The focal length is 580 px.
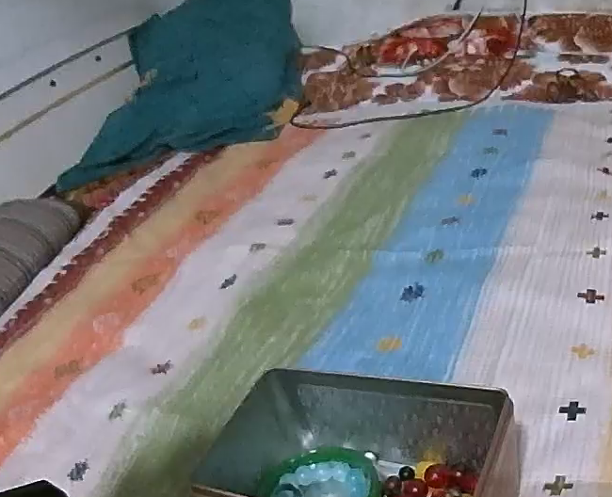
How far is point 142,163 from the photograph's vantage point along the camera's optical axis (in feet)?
3.420

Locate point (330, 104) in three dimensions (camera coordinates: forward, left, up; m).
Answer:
(1.030, -0.034, 0.262)

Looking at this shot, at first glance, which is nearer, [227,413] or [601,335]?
[601,335]

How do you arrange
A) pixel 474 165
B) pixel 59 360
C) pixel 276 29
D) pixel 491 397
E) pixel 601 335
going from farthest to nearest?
pixel 276 29, pixel 474 165, pixel 59 360, pixel 601 335, pixel 491 397

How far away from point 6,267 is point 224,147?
410 mm

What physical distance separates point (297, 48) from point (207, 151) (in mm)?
377

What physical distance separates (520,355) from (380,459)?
12.0cm

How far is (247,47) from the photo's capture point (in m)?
1.147

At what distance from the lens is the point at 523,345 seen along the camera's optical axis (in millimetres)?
368

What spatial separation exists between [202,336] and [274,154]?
42.6 cm

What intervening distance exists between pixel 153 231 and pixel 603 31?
2.663 feet

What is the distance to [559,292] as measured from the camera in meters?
0.404

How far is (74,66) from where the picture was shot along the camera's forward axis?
1243 millimetres

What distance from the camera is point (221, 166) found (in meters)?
0.898

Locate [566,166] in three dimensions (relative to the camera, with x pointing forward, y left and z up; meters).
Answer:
(0.587, -0.275, 0.100)

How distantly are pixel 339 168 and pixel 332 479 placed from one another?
1.606 feet

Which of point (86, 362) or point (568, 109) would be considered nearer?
point (86, 362)

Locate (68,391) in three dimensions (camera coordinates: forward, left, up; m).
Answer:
(0.490, 0.222, -0.115)

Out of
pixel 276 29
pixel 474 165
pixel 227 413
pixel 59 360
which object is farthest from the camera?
pixel 276 29

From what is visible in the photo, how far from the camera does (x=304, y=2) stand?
4.046 ft

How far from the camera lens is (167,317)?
21.47 inches

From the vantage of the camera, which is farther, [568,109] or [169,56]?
[169,56]

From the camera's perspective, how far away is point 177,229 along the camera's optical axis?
734 mm
